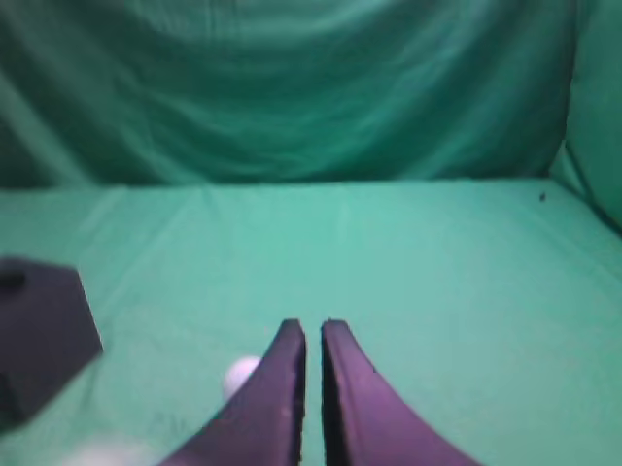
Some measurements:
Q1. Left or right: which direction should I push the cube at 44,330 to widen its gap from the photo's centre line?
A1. left

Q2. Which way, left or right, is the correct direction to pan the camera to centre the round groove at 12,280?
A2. left

